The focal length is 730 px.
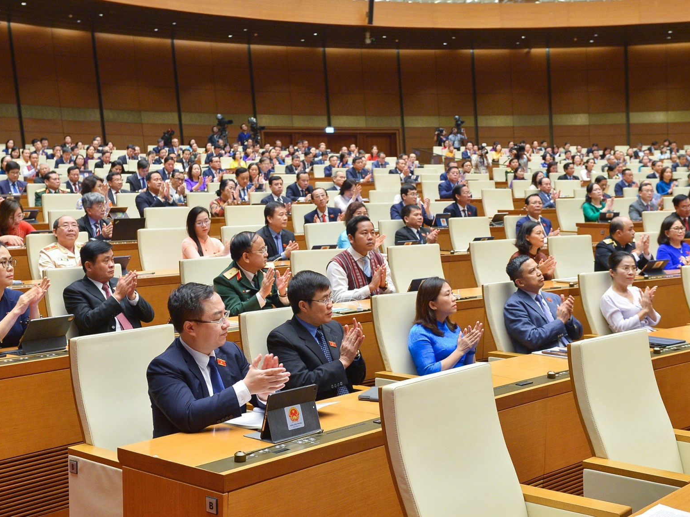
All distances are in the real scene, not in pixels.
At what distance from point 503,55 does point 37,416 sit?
16.3m

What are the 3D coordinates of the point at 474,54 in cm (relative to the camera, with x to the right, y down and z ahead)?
(307, -482, 1716)

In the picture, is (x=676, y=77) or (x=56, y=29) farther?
(x=676, y=77)

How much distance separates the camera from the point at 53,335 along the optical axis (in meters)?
2.71

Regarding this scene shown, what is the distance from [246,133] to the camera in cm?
1255

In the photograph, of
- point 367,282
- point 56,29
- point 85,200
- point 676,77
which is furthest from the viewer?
point 676,77

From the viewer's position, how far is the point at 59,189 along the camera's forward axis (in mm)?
6840

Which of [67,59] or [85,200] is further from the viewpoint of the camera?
[67,59]

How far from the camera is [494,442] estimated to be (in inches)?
68.7

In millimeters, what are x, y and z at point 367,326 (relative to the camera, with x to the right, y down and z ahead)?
(105, 321, 3439)

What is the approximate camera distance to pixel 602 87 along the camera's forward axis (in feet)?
56.6

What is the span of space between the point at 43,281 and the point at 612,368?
2.15 meters

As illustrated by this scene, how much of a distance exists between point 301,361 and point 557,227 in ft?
18.0

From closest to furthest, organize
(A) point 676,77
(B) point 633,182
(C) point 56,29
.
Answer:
1. (B) point 633,182
2. (C) point 56,29
3. (A) point 676,77

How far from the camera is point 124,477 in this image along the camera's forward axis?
179 centimetres

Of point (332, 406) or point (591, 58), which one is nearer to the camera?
point (332, 406)

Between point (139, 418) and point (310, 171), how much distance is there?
27.2 ft

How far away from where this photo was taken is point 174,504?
65.2 inches

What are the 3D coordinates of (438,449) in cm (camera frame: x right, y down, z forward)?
(21, 42, 160)

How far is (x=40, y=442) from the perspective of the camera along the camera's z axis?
2543mm

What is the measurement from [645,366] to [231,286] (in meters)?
1.86

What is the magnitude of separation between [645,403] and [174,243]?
3.31 meters

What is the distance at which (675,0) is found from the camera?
14.1 metres
